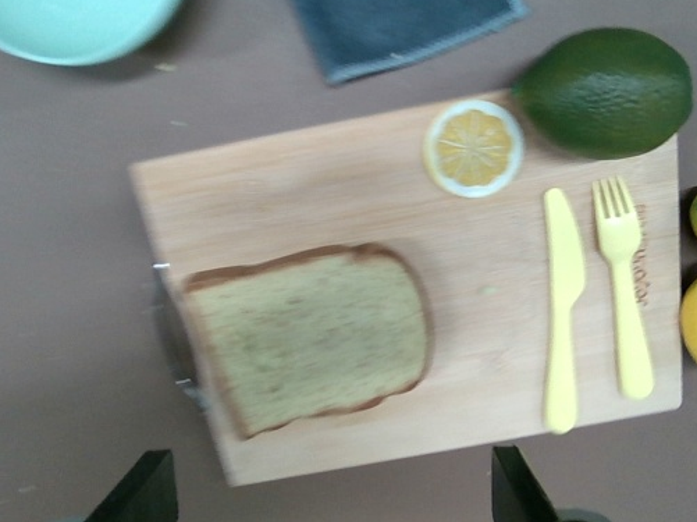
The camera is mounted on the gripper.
Teleop check — nudging the hand 7 centimeters forward, would it still be short of the lemon slice at pixel (x=473, y=145)? Answer in JSON.
Answer:
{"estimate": true}
Figure out the distance from the fingertips to the fork at pixel (x=619, y=230). Use centimetres. A rough figure will do. Answer in JSON.
Answer:
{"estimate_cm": 25}
Should the TCP slide left or right to align with the pale yellow knife at pixel (x=564, y=237)? Answer in JSON.
Answer:
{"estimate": "right"}
Operator question: how far should I jog the arm left/right and up/down to center on the lemon slice at pixel (x=473, y=145) (centimetres)? A rough figure will do. Answer in JSON. Use signs: + is right and up.
Answer:
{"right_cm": 7, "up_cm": 11}
As viewed from the wrist camera, by how much is the pale yellow knife at pixel (x=564, y=237) above or below the gripper's line (centimetres)? A rough figure will do. Answer in JSON. Positive means up.
Answer:
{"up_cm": 5}
Moving forward 12 centimeters along where it's aimed, does the hand stay short of the pale yellow knife at pixel (x=564, y=237)? Answer in JSON.
Answer:
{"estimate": true}
